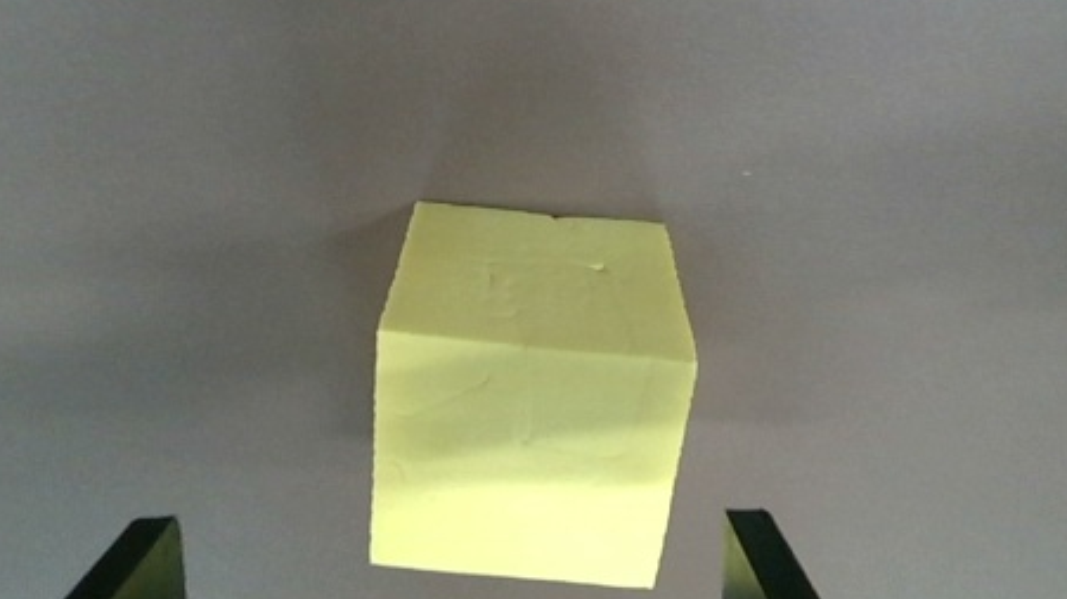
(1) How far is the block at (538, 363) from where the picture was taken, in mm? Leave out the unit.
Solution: 177
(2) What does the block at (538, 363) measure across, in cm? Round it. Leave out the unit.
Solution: 6
